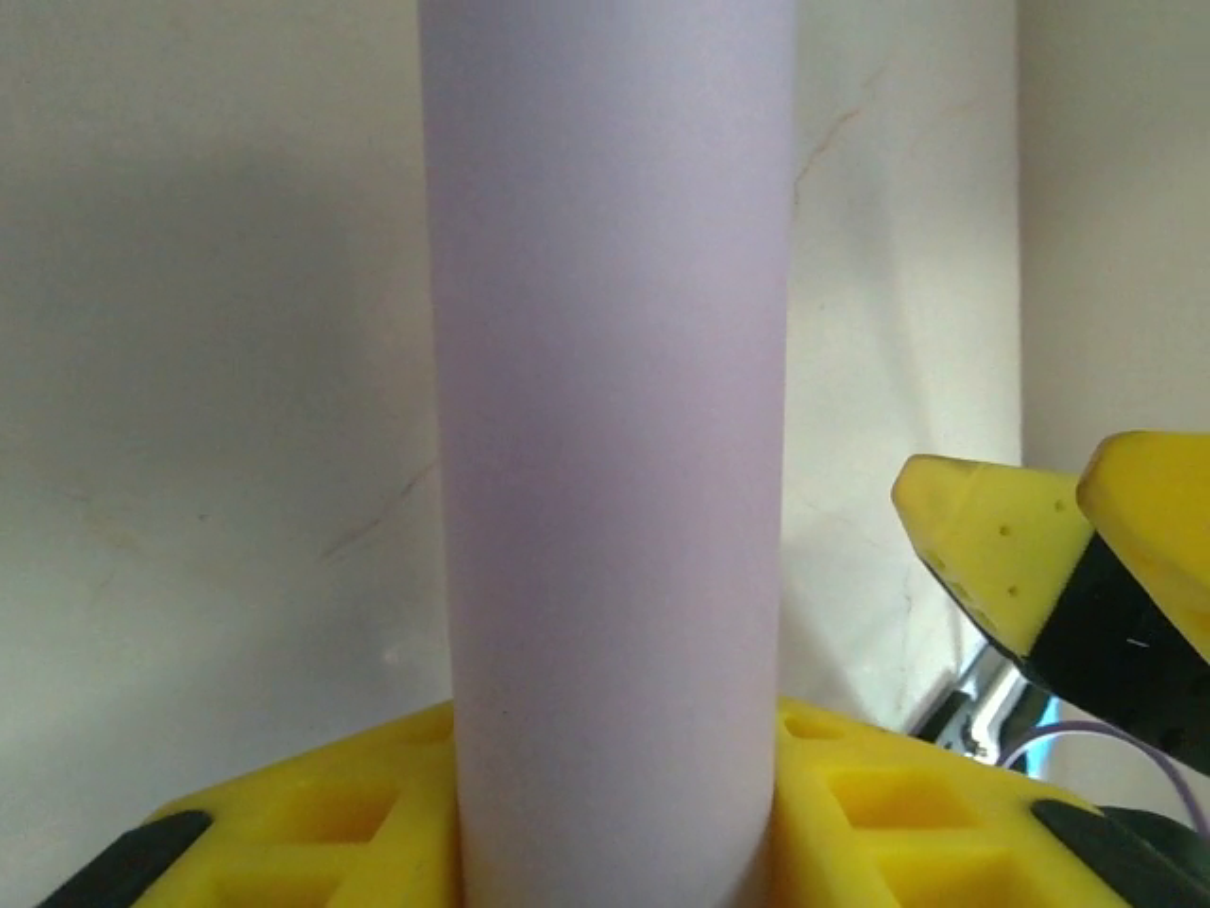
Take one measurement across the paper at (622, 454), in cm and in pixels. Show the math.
Actual size ≈ 2.7 cm
Edge pixels: (441, 454), (781, 454)
Size in pixels = 781 - 441 = 340 px
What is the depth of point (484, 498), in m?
0.05
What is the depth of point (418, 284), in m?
0.17
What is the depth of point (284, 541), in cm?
15.2
